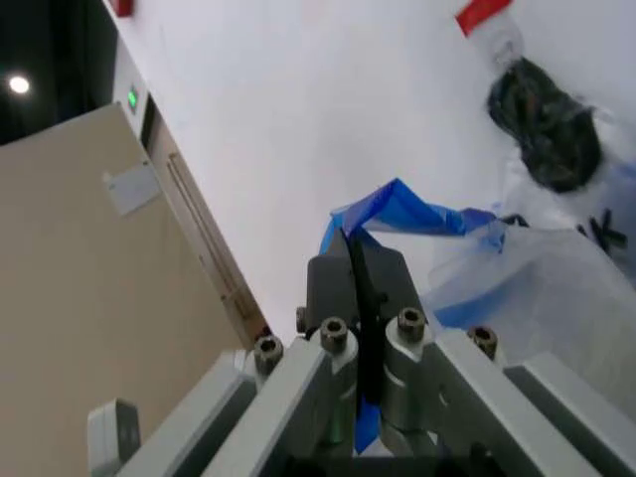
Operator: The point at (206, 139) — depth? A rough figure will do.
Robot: 0.81 m
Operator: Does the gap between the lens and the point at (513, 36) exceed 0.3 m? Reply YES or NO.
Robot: YES
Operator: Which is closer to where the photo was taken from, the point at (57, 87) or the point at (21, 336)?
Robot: the point at (21, 336)
